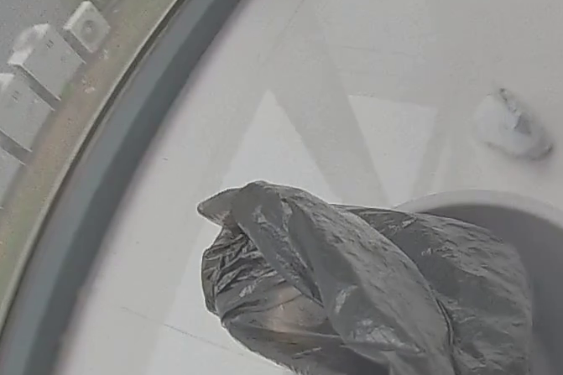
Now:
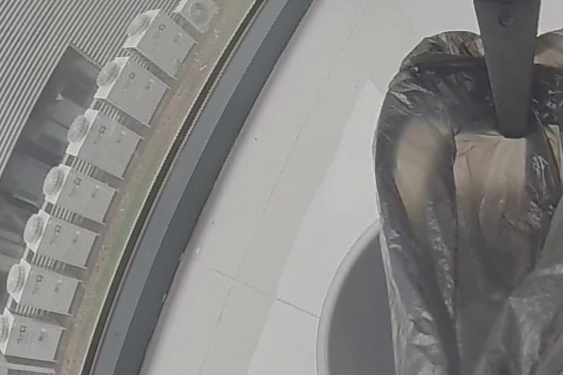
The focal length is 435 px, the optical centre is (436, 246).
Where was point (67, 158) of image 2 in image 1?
out of view
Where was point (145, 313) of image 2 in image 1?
[39, 361]
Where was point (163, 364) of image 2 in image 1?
out of view
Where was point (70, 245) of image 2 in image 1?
out of view
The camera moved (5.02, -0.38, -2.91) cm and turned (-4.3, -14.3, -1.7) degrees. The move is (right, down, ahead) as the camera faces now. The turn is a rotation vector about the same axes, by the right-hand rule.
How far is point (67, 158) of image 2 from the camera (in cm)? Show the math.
Match in image 1: out of view, so can't triangulate
Depth by eye ≈ 52.7 cm
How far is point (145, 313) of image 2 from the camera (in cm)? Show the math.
Match in image 1: (39, 361)
Lens distortion: too large to triangulate
Depth by eye ≈ 63.6 cm
